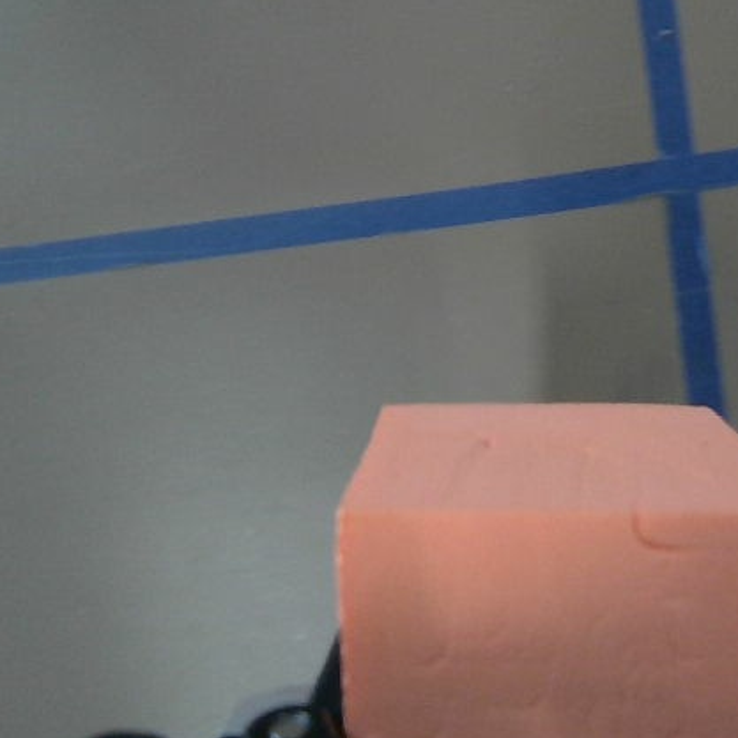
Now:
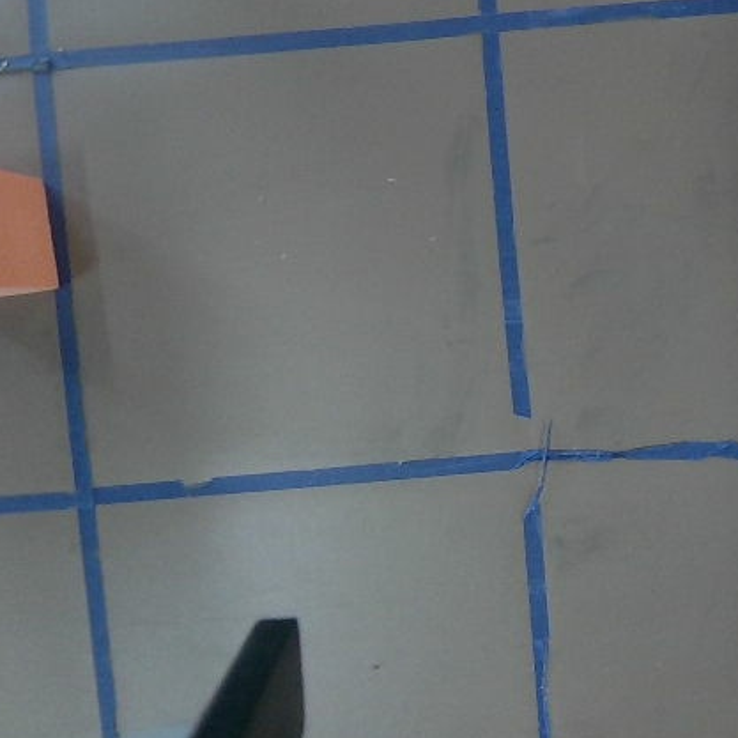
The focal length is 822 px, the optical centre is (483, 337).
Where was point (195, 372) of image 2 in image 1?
out of view
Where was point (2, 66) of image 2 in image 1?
out of view
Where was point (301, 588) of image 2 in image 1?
out of view
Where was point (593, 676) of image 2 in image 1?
out of view
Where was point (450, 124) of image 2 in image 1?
[602, 375]
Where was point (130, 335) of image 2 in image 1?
out of view
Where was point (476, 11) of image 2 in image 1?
[658, 153]
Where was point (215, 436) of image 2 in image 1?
out of view
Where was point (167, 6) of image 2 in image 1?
[52, 170]
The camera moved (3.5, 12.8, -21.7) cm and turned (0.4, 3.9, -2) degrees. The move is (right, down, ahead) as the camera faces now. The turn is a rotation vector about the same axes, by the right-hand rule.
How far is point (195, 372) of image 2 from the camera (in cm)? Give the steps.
Match in image 1: out of view, so can't triangulate
Depth ≈ 44.9 cm
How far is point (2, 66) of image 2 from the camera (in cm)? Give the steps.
Match in image 1: out of view, so can't triangulate
Depth ≈ 43.9 cm
